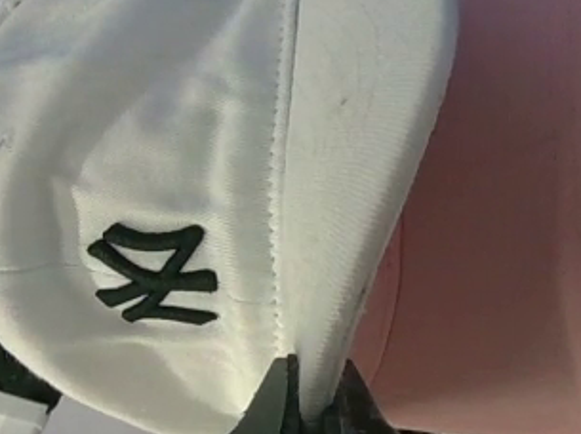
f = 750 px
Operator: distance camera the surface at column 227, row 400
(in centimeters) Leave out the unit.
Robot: 19.1
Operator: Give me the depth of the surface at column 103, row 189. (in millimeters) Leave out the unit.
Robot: 196
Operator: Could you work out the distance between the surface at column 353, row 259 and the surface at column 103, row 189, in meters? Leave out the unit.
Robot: 0.089
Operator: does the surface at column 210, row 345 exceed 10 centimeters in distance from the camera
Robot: Yes.
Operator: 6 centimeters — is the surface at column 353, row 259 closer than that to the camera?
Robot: No.
